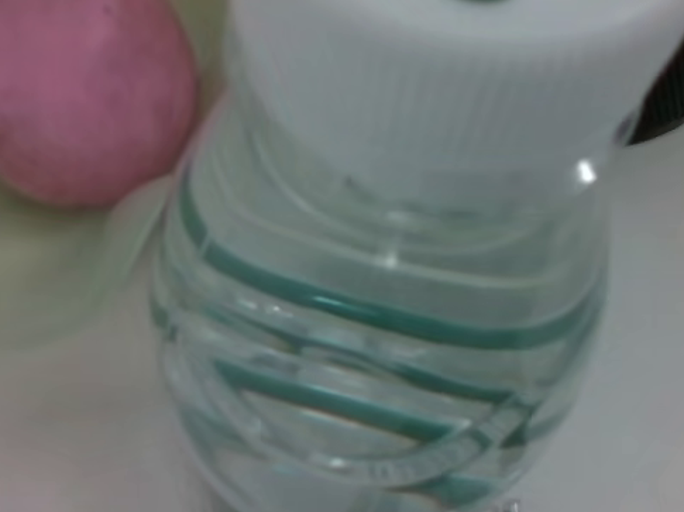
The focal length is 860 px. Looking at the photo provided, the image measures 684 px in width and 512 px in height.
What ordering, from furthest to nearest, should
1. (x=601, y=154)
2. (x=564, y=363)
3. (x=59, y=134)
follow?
(x=601, y=154) > (x=564, y=363) > (x=59, y=134)

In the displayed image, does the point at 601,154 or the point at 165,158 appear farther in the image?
the point at 601,154

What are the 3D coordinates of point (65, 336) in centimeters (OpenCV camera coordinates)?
(-7.2, 2.1, 22.6)

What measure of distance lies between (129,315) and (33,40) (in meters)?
0.07

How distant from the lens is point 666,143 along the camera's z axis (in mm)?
267

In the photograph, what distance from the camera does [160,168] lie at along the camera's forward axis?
219 mm

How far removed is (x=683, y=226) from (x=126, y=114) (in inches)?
6.32

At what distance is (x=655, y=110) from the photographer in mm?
249

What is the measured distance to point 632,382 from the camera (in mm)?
231

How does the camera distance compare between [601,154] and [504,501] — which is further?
[601,154]

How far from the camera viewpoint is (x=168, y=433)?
21.7 cm

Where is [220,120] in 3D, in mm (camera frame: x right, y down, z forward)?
(-34, -38, 241)

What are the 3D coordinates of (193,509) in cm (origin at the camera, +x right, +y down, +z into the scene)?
(-3.6, 6.2, 20.8)

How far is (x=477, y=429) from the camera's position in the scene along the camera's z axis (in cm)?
21.4

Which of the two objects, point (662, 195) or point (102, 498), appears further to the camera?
point (662, 195)

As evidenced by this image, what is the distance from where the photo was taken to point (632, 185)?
259mm

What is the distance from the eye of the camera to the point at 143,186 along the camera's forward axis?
0.22m

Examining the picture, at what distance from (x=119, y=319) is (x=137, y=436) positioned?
0.03 meters

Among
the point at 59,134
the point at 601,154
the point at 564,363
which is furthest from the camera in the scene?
the point at 601,154

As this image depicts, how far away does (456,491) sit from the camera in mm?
209

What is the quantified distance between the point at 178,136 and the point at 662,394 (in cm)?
14.4

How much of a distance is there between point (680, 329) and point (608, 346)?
0.02m

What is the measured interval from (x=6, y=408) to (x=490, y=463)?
0.12m
